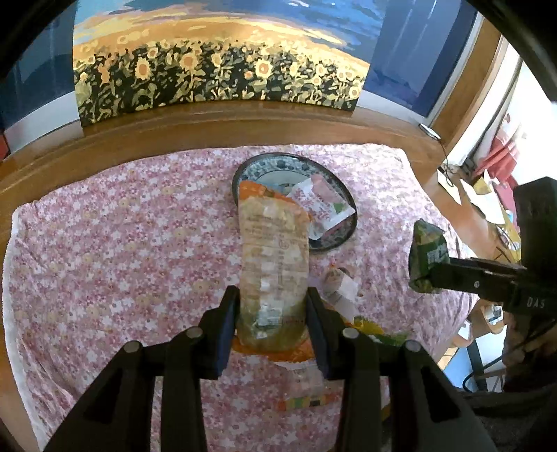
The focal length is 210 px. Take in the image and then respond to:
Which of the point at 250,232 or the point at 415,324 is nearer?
the point at 250,232

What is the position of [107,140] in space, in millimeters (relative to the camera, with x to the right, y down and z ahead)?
(-209, -125, 195)

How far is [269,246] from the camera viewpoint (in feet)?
0.384

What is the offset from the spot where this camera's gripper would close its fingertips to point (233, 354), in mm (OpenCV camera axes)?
(-32, 71, 37)

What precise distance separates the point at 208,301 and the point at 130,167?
0.671ft

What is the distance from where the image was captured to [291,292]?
4.27 inches

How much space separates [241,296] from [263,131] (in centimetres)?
27.2

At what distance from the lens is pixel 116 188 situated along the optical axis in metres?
0.222

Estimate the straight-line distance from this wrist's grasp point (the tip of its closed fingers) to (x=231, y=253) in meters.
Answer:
0.104

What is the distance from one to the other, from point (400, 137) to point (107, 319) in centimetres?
66.3

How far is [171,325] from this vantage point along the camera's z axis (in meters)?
0.167

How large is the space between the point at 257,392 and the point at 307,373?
47 millimetres

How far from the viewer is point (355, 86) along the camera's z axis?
1.044 feet

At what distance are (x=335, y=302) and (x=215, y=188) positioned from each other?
200mm

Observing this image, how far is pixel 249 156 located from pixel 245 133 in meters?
0.036

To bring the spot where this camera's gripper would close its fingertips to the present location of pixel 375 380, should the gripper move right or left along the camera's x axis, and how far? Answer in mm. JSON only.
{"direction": "right", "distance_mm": 34}

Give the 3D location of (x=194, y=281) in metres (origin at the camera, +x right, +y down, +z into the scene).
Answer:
(-0.073, 0.044, 0.197)

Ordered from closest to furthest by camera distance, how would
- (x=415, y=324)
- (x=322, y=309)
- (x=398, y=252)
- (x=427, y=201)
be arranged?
(x=322, y=309) → (x=415, y=324) → (x=398, y=252) → (x=427, y=201)

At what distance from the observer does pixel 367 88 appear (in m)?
0.385

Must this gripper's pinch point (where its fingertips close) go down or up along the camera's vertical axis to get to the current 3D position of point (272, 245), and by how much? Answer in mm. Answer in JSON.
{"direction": "up", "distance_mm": 30}

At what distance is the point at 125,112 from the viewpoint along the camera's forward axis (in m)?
0.209

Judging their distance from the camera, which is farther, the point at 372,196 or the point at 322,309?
the point at 372,196

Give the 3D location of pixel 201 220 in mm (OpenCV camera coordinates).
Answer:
(-79, -19, 239)

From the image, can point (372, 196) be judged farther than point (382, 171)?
No

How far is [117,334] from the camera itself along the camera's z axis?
0.478ft

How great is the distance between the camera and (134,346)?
0.063m

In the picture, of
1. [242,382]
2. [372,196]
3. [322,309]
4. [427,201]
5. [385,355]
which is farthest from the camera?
[427,201]
